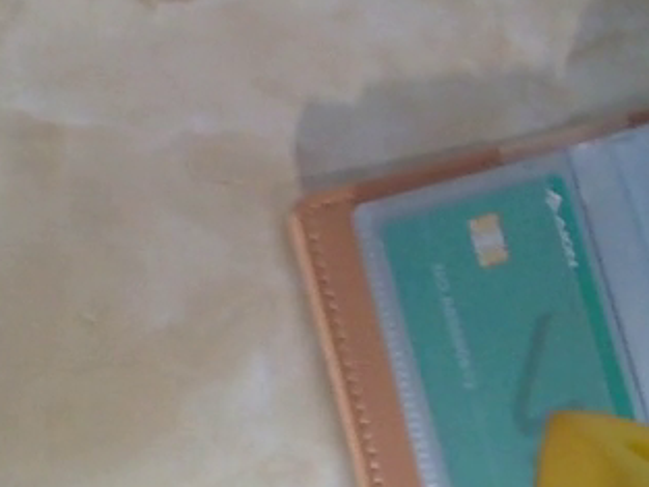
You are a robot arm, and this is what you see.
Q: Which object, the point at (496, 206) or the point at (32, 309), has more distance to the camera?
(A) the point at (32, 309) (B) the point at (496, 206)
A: B
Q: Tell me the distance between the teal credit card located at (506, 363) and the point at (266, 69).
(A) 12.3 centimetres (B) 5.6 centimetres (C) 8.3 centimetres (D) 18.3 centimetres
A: C
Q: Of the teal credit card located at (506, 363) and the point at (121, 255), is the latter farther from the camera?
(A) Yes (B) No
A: B
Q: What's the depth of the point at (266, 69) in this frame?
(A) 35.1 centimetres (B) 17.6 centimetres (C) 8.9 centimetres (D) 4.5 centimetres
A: B
